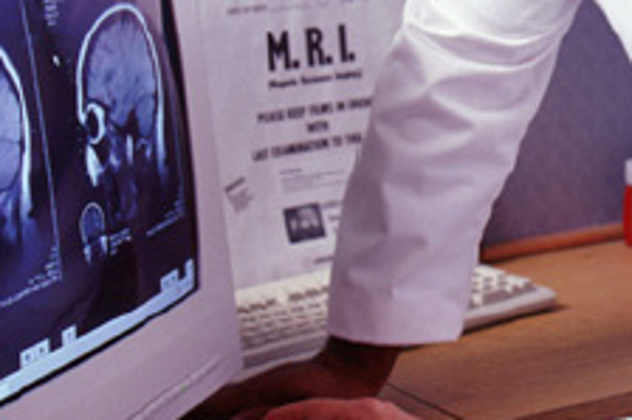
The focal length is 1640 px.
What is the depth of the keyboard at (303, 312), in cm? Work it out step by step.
Endpoints: (240, 346), (549, 288)
Real span ≈ 34.8 cm
Span in the image = √((549 - 240)² + (346 - 288)²) = 314 px
Depth = focal length × real span / span in the image = 1640 × 34.8 / 314 = 181.8 cm
